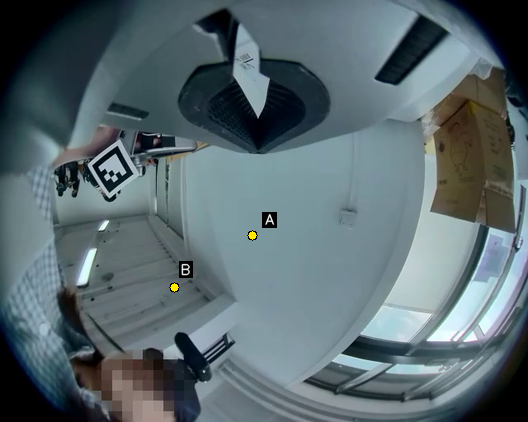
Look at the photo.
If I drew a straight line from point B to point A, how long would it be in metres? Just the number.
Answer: 1.74
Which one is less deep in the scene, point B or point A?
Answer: point A
